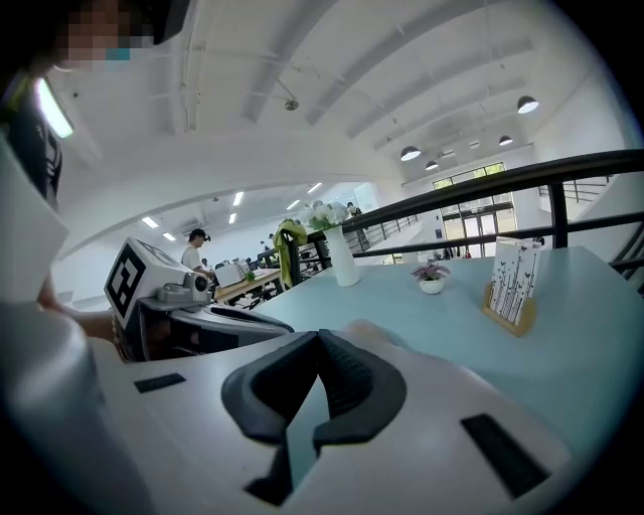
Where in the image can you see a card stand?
[507,282]

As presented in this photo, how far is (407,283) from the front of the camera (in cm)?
43.2

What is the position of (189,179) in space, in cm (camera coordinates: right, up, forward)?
(-191.5, 108.3, 166.7)

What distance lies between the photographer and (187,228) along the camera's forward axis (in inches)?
155.16

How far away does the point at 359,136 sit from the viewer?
362.6 cm

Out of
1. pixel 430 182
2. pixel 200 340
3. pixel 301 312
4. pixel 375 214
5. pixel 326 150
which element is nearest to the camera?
pixel 200 340

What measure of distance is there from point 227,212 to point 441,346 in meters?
5.605

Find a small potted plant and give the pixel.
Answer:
(430, 278)

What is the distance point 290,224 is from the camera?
117.3 cm

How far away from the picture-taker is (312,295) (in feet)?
2.000

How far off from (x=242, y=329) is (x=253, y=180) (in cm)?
275.8

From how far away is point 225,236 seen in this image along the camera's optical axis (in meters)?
4.515

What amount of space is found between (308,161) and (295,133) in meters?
0.725

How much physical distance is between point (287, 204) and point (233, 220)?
74.96 inches

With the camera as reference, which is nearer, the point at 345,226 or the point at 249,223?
the point at 345,226

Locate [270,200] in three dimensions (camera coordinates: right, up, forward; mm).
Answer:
(-1729, 1799, 4832)

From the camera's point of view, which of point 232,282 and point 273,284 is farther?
point 273,284

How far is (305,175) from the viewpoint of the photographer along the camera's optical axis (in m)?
2.955

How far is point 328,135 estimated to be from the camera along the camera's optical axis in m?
3.340
